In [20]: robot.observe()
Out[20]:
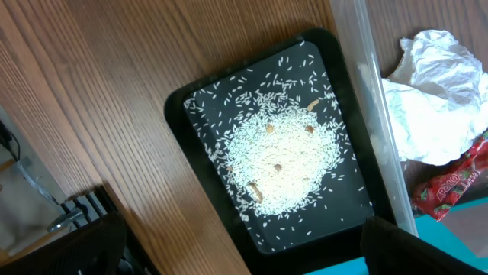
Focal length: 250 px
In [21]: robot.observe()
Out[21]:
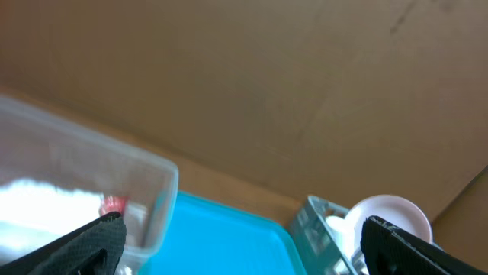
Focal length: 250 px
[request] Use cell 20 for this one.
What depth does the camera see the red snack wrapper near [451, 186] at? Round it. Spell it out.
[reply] twenty-seven centimetres
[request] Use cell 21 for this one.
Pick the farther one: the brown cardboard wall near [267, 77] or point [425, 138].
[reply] point [425, 138]
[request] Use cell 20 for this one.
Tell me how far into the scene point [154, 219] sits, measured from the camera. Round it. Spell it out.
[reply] thirty-five centimetres
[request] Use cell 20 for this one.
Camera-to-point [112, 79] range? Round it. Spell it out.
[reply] twenty-nine centimetres
